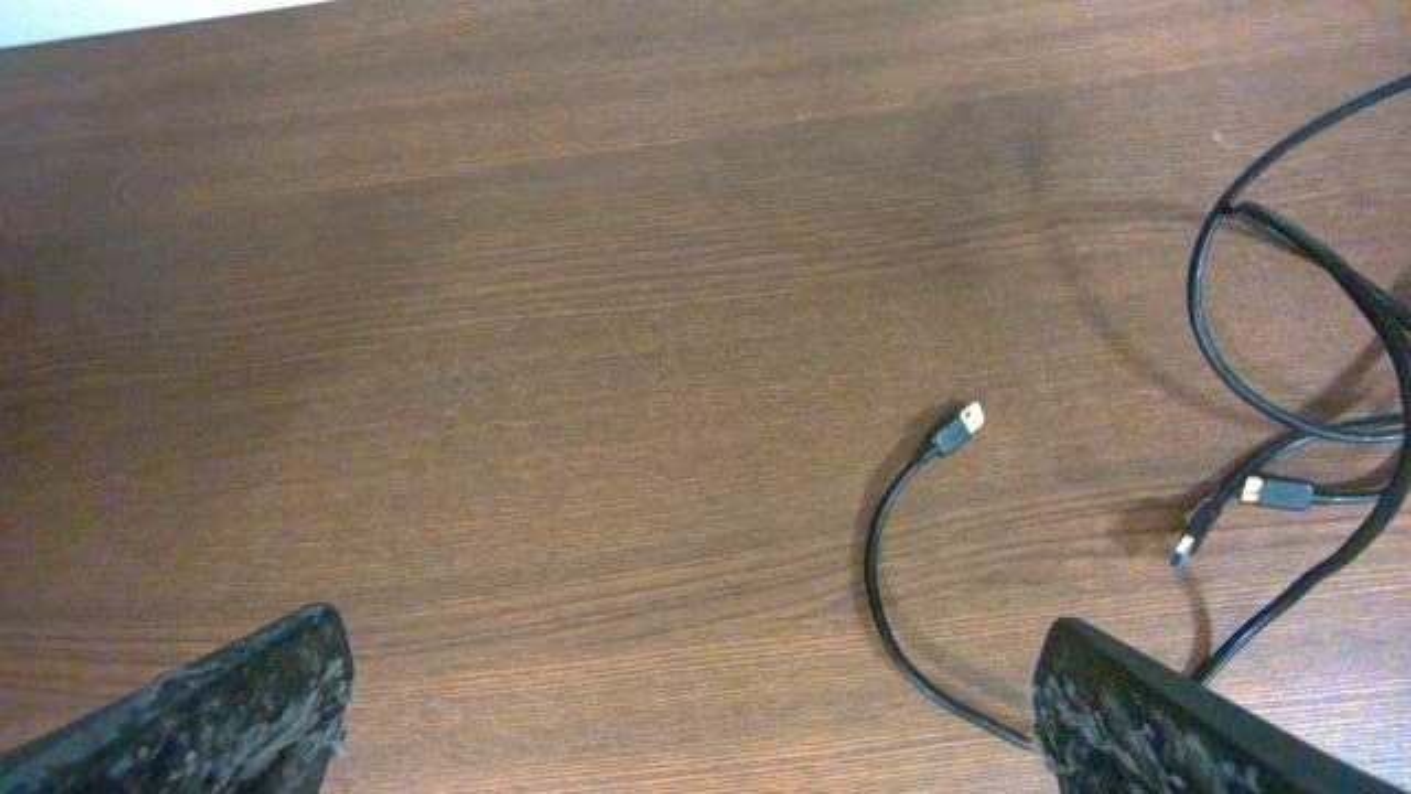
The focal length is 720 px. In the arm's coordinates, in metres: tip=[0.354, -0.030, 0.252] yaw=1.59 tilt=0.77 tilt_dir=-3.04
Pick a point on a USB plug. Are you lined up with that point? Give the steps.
USB plug: at (964, 426)
Spot straight below the gripper: (742, 637)
Error right in the image ≈ 0.113 m
Error up in the image ≈ 0.102 m
Image right, in the arm's axes = (cos(yaw), sin(yaw)) = (cos(1.59), sin(1.59)) = (-0.019, 1.000)
Image up, in the arm's axes = (-sin(yaw), cos(yaw)) = (-1.000, -0.019)
Move = error right × image right + error up × image up = 0.113 × (-0.019, 1.000) + 0.102 × (-1.000, -0.019) = (-0.104, 0.111) m
Goal = tip + move = (0.354, -0.030) + (-0.104, 0.111) = (0.250, 0.081) m
Length of the move = √((-0.104)² + 0.111²) = 0.152 m
Lined up (within 0.02 m)? 0.152 ≥ 0.02, so no
